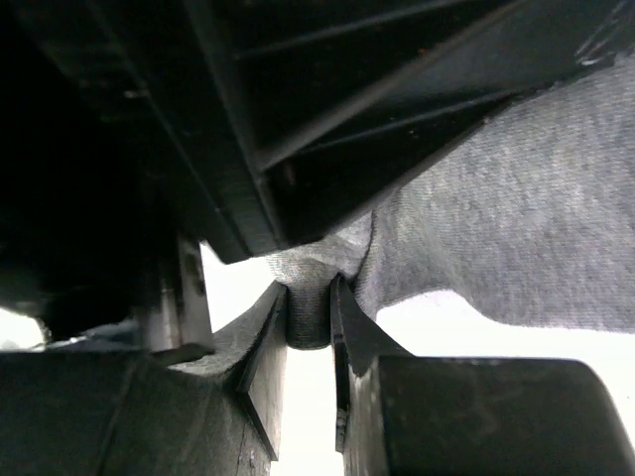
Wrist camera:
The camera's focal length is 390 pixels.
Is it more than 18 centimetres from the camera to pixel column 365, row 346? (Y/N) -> N
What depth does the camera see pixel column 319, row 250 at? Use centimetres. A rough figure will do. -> Seen from the camera, pixel column 319, row 250 lies at a depth of 13 centimetres.
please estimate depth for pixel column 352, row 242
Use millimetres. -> Pixel column 352, row 242 appears at a camera distance of 126 millimetres.
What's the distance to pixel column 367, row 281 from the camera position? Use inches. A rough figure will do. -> Looking through the camera, pixel column 367, row 281 is about 5 inches away.
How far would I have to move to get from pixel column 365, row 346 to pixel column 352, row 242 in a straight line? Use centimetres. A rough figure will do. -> Going straight from pixel column 365, row 346 to pixel column 352, row 242 covers 5 centimetres.
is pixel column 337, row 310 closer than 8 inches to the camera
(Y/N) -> Y
